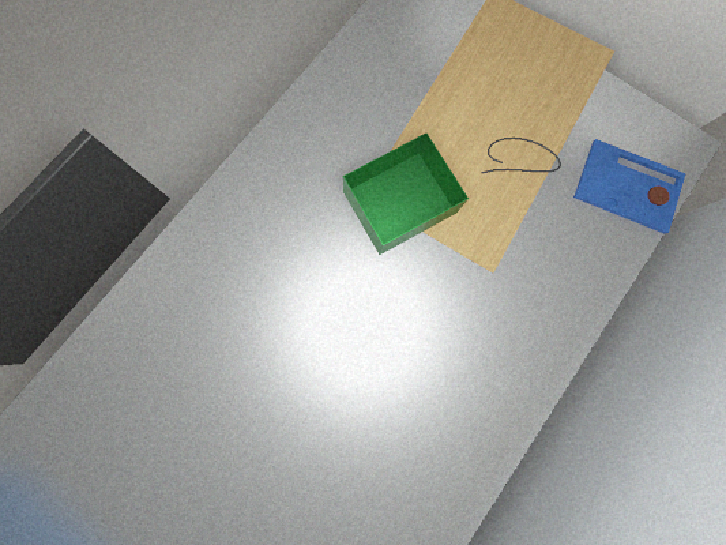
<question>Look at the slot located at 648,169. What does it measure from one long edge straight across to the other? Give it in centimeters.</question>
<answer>2.5</answer>
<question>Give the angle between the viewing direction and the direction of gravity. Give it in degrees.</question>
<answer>8</answer>
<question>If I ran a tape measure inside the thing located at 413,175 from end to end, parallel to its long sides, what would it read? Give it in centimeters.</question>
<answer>19.9</answer>
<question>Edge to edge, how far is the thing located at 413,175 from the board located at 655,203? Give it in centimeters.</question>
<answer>27.2</answer>
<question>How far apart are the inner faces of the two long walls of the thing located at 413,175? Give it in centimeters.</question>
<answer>16.4</answer>
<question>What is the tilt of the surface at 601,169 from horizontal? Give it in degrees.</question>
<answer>0</answer>
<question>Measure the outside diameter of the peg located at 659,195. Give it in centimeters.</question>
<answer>4.4</answer>
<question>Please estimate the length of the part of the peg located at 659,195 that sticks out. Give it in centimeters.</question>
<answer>0.8</answer>
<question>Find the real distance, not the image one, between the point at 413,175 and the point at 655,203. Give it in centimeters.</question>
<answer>54.3</answer>
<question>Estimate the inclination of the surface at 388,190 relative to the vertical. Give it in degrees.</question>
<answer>90</answer>
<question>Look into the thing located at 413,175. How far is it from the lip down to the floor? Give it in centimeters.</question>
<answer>11.0</answer>
